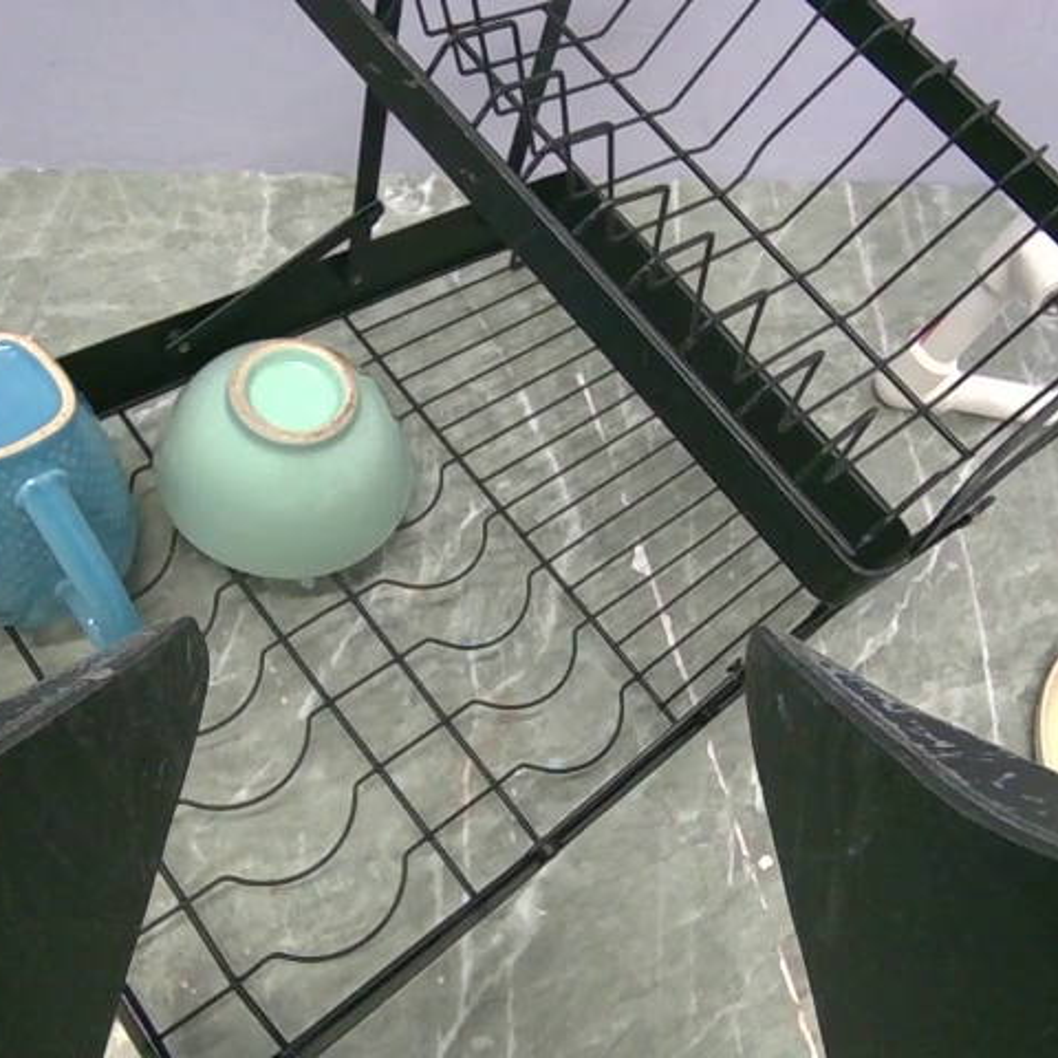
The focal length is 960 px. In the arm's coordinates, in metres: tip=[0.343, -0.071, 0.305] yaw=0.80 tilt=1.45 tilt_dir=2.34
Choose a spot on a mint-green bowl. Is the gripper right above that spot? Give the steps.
Mint-green bowl: pixel (283, 450)
Going straight down, the gripper lands at: (316, 933)
Offset right in the picture: about -0.040 m
Offset up in the picture: about 0.173 m
Picture right, in the arm's axes = (cos(yaw), sin(yaw)) = (cos(0.80), sin(0.80)) = (0.697, 0.717)
Picture up, in the arm's axes = (-sin(yaw), cos(yaw)) = (-0.717, 0.697)
Move = offset right * picture right + offset up * picture up = -0.040 * (0.697, 0.717) + 0.173 * (-0.717, 0.697) = (-0.152, 0.092) m
Goal = tip + move = (0.343, -0.071) + (-0.152, 0.092) = (0.191, 0.021) m
Distance to move = sqrt((-0.152)^2 + 0.092^2) = 0.178 m
Lined up (within 0.02 m)? 0.178 >= 0.02, so no
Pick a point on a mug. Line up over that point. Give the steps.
Mug: pixel (9, 472)
Going straight down, the gripper lands at: (316, 933)
Offset right in the picture: about -0.126 m
Offset up in the picture: about 0.119 m
Picture right, in the arm's axes = (cos(yaw), sin(yaw)) = (cos(0.80), sin(0.80)) = (0.697, 0.717)
Picture up, in the arm's axes = (-sin(yaw), cos(yaw)) = (-0.717, 0.697)
Move = offset right * picture right + offset up * picture up = -0.126 * (0.697, 0.717) + 0.119 * (-0.717, 0.697) = (-0.173, -0.007) m
Goal = tip + move = (0.343, -0.071) + (-0.173, -0.007) = (0.170, -0.078) m
Distance to move = sqrt((-0.173)^2 + (-0.007)^2) = 0.173 m
Lined up before the move (within 0.02 m)? 0.173 >= 0.02, so no
